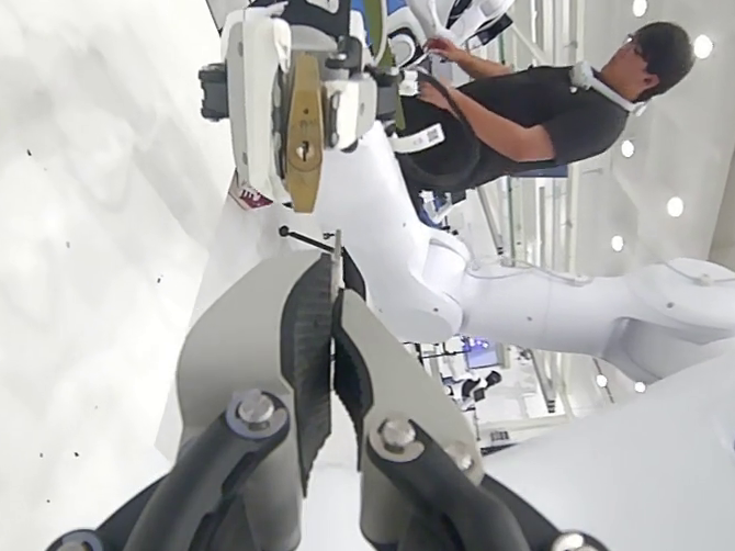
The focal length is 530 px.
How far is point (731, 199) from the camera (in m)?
5.137
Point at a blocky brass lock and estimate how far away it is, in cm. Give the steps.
Pixel: (305, 133)
Endpoints: (302, 54), (302, 212)
Size in the image = 212 - 54 = 158 px
Physical size ≈ 5.3 cm
Distance = focal length * physical size / size in the image = 530 * 5.3 / 158 = 17.8 cm
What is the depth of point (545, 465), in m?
0.412
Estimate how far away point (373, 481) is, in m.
0.090
